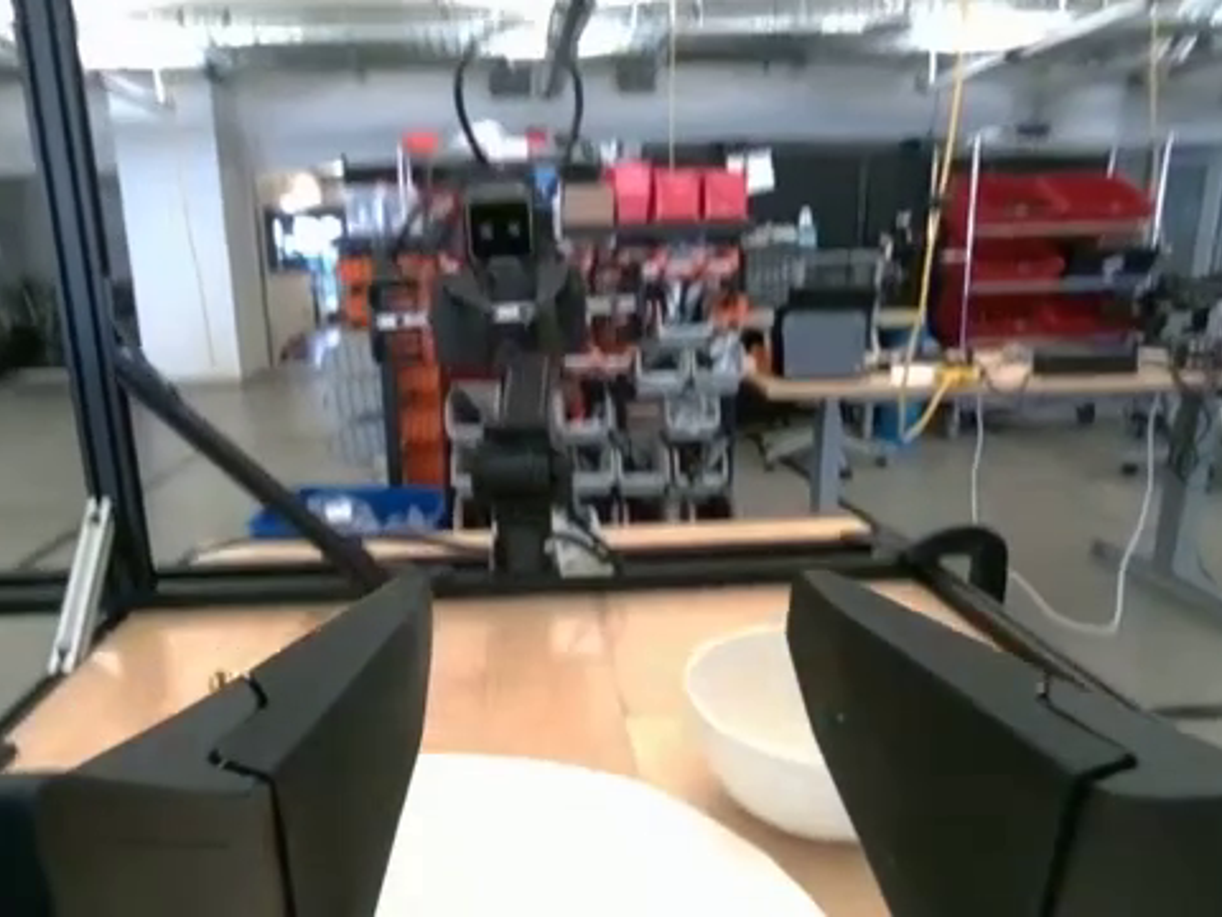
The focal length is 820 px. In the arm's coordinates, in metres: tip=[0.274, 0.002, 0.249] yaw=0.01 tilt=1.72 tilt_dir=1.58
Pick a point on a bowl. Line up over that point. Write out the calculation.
Bowl: at (765, 755)
Going straight down, the gripper lands: below the picture
Error right in the picture: about 0.092 m
Error up in the picture: about 0.246 m
Picture right, in the arm's axes = (cos(yaw), sin(yaw)) = (cos(0.01), sin(0.01)) = (1.000, 0.010)
Picture up, in the arm's axes = (-sin(yaw), cos(yaw)) = (-0.010, 1.000)
Move = error right * picture right + error up * picture up = 0.092 * (1.000, 0.010) + 0.246 * (-0.010, 1.000) = (0.090, 0.247) m
New position = tip + move = (0.274, 0.002) + (0.090, 0.247) = (0.364, 0.249) m
Distance to move = sqrt(0.090^2 + 0.247^2) = 0.263 m
Lined up already (within 0.02 m)? 0.263 >= 0.02, so no
